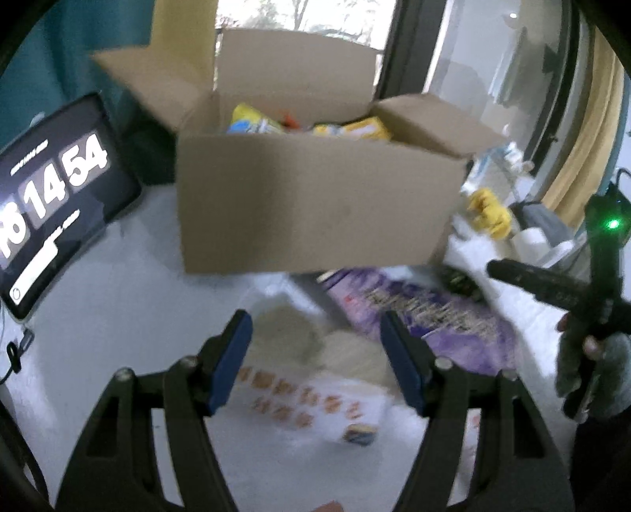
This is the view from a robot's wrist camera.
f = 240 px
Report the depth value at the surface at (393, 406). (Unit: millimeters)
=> 154mm
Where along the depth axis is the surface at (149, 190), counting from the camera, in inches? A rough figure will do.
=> 11in
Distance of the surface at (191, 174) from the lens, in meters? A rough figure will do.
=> 0.14m
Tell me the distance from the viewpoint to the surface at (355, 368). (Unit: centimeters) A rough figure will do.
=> 15cm
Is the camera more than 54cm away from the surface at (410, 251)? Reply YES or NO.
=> NO
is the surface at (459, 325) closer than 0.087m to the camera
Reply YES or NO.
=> NO
